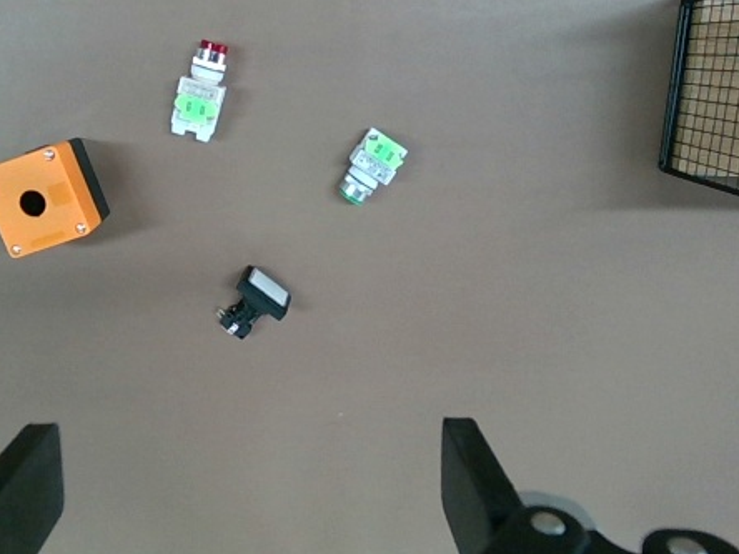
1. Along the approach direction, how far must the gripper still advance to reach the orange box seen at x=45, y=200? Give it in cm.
35.9cm
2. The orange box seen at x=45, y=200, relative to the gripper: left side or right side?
left
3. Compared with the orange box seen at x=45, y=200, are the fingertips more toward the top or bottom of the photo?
bottom
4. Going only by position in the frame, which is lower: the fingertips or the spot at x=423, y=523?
the spot at x=423, y=523
